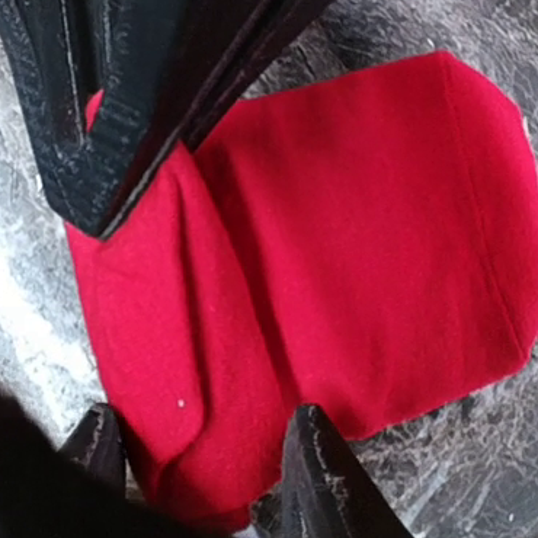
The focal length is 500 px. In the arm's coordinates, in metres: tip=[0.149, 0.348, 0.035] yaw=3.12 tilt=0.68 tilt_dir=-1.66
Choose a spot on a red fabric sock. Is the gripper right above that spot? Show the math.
Red fabric sock: pixel (349, 253)
Where the gripper would land: (204, 433)
Offset right in the image ≈ 0.031 m
Offset up in the image ≈ 0.033 m
Image right, in the arm's axes = (cos(yaw), sin(yaw)) = (cos(3.12), sin(3.12)) = (-1.000, 0.022)
Image up, in the arm's axes = (-sin(yaw), cos(yaw)) = (-0.022, -1.000)
Move = offset right × image right + offset up × image up = 0.031 × (-1.000, 0.022) + 0.033 × (-0.022, -1.000) = (-0.032, -0.032) m
Goal = tip + move = (0.149, 0.348) + (-0.032, -0.032) = (0.117, 0.316) m
Length of the move = √((-0.032)² + (-0.032)²) = 0.045 m
Lined up (within 0.02 m)? 0.045 ≥ 0.02, so no
